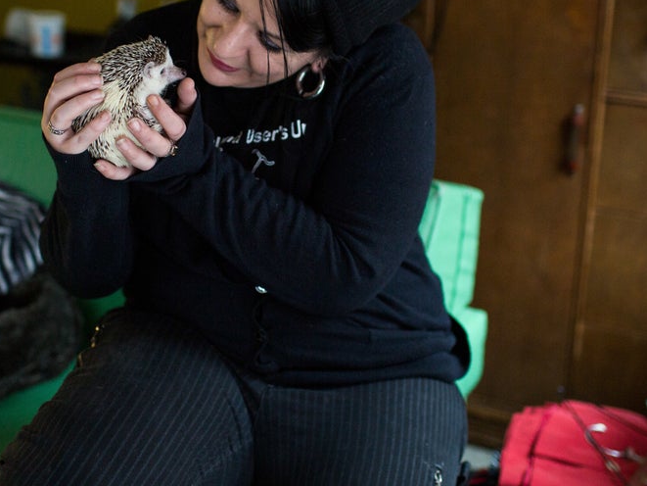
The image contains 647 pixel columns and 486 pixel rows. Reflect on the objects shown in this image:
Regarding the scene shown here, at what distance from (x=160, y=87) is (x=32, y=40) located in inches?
76.8

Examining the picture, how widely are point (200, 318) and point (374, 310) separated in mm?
227

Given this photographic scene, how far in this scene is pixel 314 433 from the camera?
1.29 m

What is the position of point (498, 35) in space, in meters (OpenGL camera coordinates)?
(0.36, 0.42, -2.16)

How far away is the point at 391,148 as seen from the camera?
1.28 m

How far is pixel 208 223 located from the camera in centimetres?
124

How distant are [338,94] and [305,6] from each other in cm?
14

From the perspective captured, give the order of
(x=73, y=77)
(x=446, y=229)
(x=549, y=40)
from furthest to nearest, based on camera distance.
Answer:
(x=549, y=40), (x=446, y=229), (x=73, y=77)

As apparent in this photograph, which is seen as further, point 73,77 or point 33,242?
point 33,242

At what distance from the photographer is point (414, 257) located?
55.7 inches

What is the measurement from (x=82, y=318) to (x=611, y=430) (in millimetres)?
933

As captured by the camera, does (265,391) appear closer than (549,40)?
Yes

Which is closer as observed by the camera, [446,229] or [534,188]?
[446,229]

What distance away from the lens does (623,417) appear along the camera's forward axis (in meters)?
1.87

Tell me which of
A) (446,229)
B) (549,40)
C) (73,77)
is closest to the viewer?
(73,77)

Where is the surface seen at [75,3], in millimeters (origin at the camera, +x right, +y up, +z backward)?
(-786, 759, -3287)

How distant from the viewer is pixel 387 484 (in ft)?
4.04

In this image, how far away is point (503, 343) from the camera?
2401 millimetres

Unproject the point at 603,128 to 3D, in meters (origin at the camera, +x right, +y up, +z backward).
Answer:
(0.57, 0.23, -2.16)

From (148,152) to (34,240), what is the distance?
777 millimetres

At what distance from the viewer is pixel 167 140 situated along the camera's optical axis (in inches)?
45.9

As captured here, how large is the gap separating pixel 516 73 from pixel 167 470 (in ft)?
4.12

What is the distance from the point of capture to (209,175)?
123 centimetres
